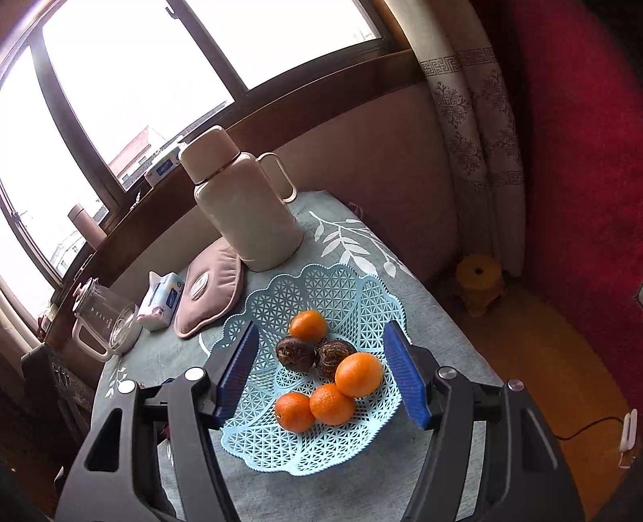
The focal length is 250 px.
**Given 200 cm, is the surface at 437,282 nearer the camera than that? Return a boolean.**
true

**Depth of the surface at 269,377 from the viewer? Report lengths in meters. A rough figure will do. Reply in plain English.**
Along the camera's viewing axis, the surface at 269,377 is 0.26 m out.

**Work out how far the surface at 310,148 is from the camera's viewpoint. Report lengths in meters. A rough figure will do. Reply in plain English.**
The surface at 310,148 has a depth from the camera of 0.61 m.

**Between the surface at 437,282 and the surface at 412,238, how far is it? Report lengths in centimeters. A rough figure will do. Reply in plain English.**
Going straight from the surface at 412,238 to the surface at 437,282 covers 32 cm.

